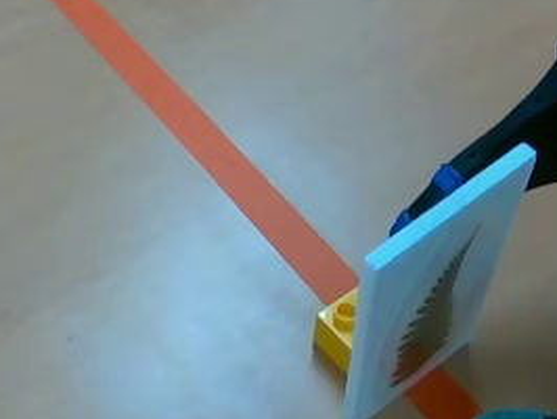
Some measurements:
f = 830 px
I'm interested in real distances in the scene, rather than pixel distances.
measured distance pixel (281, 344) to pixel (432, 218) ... 4.2 in.
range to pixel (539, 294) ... 13.0 in.
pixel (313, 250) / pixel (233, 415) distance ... 3.0 in.
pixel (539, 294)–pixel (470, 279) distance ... 3.0 in.
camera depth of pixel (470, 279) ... 10.6 in.
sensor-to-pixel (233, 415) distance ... 11.5 in.
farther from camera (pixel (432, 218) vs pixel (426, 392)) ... Pixel (426, 392).
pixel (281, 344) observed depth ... 12.2 in.
